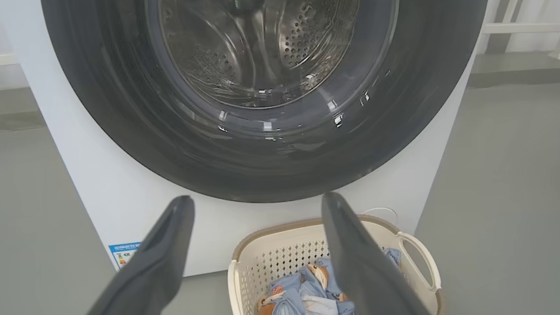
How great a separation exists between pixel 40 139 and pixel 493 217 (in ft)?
4.271

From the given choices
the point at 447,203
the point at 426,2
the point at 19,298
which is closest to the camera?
the point at 426,2

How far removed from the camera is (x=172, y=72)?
39.3 cm

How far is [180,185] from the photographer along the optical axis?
0.441 metres

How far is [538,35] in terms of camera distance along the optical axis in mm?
1456

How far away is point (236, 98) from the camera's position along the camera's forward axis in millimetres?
453

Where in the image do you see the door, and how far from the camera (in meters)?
(111, 82), 0.349 meters

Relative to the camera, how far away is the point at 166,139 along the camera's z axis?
40.2 cm

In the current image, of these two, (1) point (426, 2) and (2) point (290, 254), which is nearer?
(1) point (426, 2)

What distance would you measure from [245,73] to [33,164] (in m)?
0.824

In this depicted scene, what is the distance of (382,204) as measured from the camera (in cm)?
59.3

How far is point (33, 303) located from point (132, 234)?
256 mm

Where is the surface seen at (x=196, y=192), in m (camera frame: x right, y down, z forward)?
(-0.124, 0.054, 0.484)

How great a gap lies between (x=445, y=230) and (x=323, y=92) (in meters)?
0.458

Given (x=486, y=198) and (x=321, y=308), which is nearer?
(x=321, y=308)

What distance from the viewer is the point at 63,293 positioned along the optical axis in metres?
0.576

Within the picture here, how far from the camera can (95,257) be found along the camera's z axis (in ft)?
2.091

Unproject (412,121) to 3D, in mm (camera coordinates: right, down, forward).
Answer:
(177, -48, 439)
